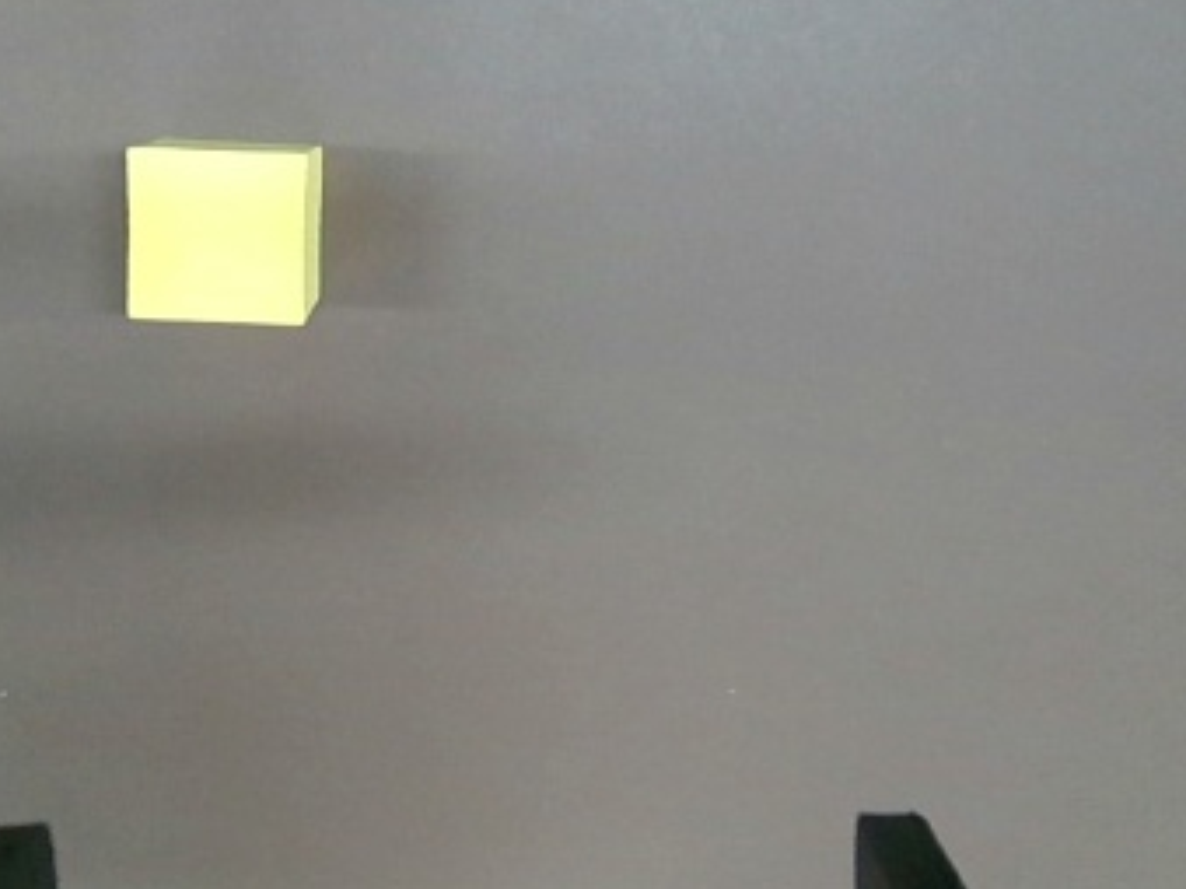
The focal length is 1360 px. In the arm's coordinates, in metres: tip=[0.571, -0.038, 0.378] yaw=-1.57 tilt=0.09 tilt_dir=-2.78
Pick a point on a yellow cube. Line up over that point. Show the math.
Yellow cube: pixel (225, 218)
Going straight down, the gripper lands at: (479, 310)
Gap right in the image ≈ -0.085 m
Gap up in the image ≈ 0.044 m
Image right, in the arm's axes = (cos(yaw), sin(yaw)) = (cos(-1.57), sin(-1.57)) = (0.001, -1.000)
Image up, in the arm's axes = (-sin(yaw), cos(yaw)) = (1.000, 0.001)
Move = gap right × image right + gap up × image up = -0.085 × (0.001, -1.000) + 0.044 × (1.000, 0.001) = (0.044, 0.085) m
New position = tip + move = (0.571, -0.038) + (0.044, 0.085) = (0.615, 0.047) m
Length of the move = √(0.044² + 0.085²) = 0.096 m
Lined up before the move (within 0.02 m)? 0.096 ≥ 0.02, so no
